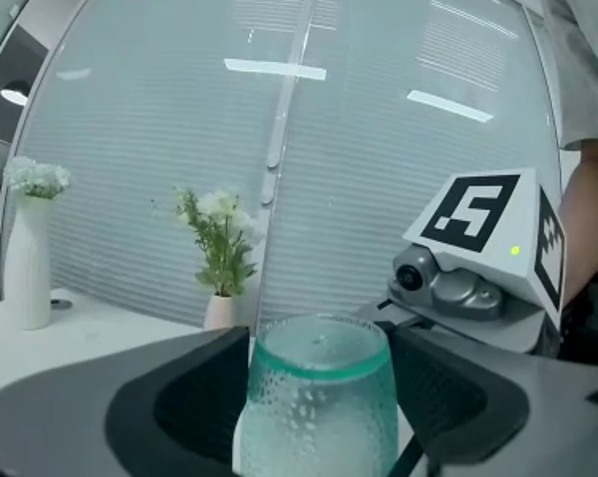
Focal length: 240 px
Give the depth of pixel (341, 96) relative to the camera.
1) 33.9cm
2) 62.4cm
2
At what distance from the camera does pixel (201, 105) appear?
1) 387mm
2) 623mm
2
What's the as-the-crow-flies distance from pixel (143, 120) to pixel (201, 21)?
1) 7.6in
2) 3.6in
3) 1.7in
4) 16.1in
4
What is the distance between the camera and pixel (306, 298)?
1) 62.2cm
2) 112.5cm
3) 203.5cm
1
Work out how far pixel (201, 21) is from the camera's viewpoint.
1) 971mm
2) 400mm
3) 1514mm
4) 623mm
4
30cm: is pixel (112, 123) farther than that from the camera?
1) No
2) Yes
2
